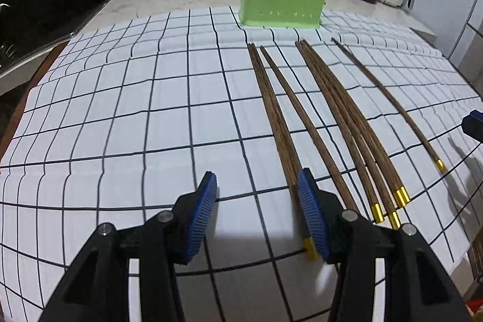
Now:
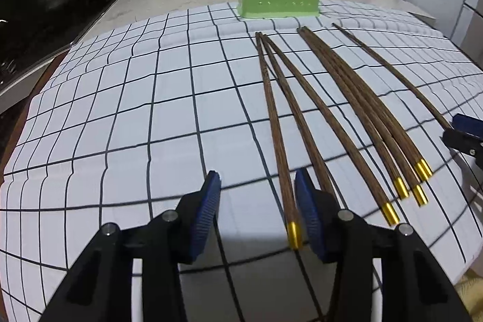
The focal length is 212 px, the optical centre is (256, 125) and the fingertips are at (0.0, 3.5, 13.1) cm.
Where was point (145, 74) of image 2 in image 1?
[143, 78]
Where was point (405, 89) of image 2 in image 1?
[395, 113]
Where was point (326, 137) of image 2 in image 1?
[311, 159]
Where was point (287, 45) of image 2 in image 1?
[284, 59]
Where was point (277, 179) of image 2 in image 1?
[262, 195]
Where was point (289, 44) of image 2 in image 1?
[286, 58]
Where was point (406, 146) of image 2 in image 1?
[388, 172]
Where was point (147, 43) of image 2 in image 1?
[147, 44]
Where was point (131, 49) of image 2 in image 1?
[130, 50]
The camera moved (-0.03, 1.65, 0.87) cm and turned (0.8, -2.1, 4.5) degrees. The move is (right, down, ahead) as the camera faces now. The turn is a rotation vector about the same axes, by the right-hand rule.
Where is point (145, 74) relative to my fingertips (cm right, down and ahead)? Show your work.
Same point in image 1: (143, 78)
Lens distortion: too large to triangulate
Depth by eye: about 20.4 cm
Right of the camera: about -12.1 cm
Down from the camera: about -5.6 cm
From the fingertips = (right, down, depth) - fingertips = (-12.1, -5.6, 20.4) - (0.0, 3.5, 13.1) = (-12.1, -9.1, 7.3) cm
Would closing now pinch that exact spot? no
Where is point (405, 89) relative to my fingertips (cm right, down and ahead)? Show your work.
Same point in image 1: (395, 113)
Lens distortion: too large to triangulate
Depth by eye: about 19.6 cm
Right of the camera: about 17.1 cm
Down from the camera: about -4.1 cm
From the fingertips = (right, down, depth) - fingertips = (17.1, -4.1, 19.6) - (0.0, 3.5, 13.1) = (17.1, -7.6, 6.5) cm
Would closing now pinch that exact spot? no
